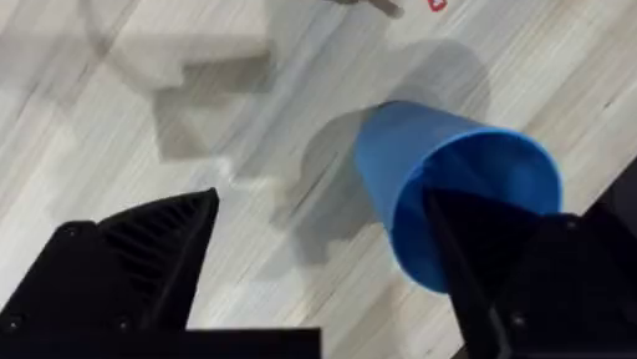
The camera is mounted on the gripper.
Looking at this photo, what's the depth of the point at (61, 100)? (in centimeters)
24.1 cm or so.
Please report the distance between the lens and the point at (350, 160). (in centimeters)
Around 28.2 cm.
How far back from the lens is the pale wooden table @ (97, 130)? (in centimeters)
Its depth is about 25.0 cm.
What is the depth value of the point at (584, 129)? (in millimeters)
302 mm or so.
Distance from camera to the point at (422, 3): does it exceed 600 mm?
no
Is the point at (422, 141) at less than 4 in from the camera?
no
